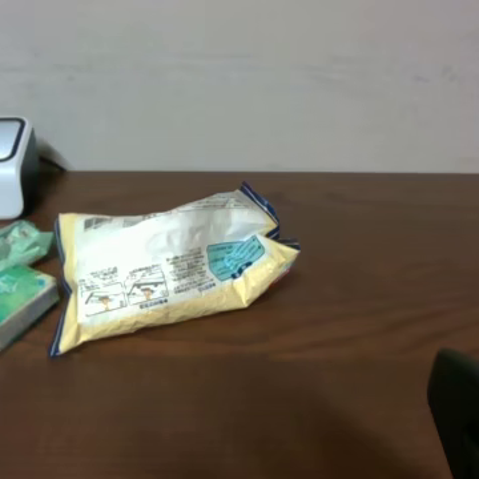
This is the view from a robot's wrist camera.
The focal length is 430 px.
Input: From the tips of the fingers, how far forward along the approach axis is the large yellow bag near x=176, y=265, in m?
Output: about 0.221 meters
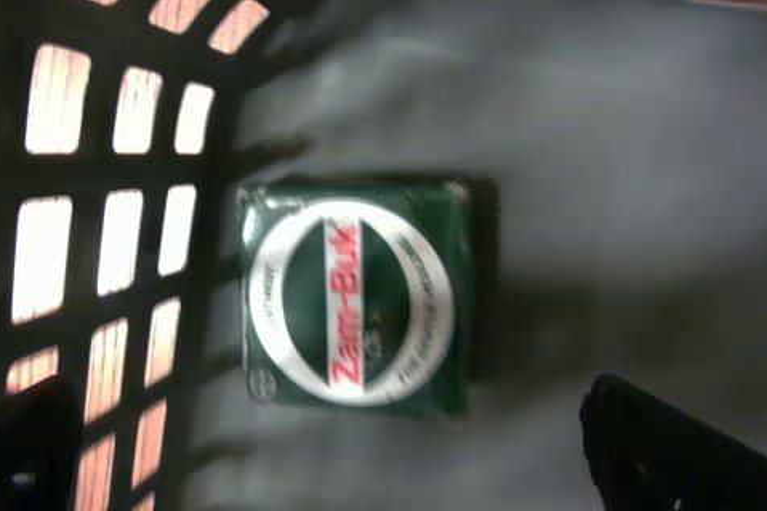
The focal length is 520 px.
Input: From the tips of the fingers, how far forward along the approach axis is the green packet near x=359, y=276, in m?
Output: about 0.046 meters
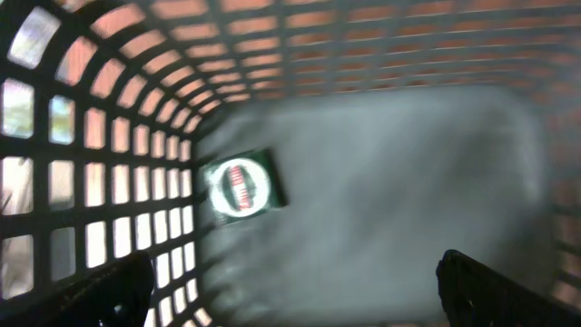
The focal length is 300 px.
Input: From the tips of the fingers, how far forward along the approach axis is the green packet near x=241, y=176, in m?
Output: about 0.181 meters
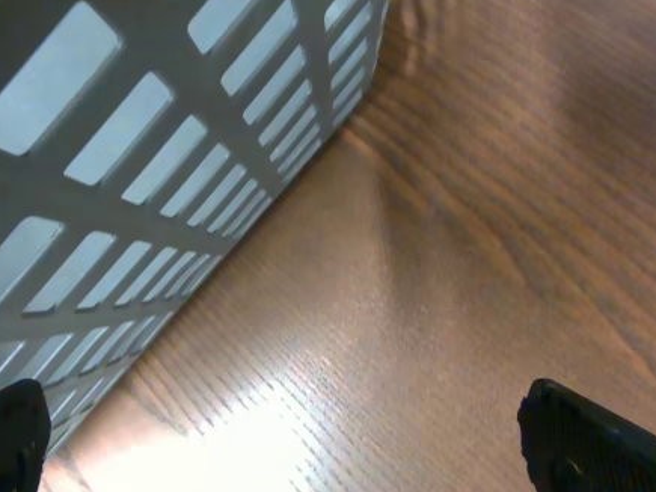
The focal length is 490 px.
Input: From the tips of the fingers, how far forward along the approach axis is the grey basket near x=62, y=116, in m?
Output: about 0.012 meters
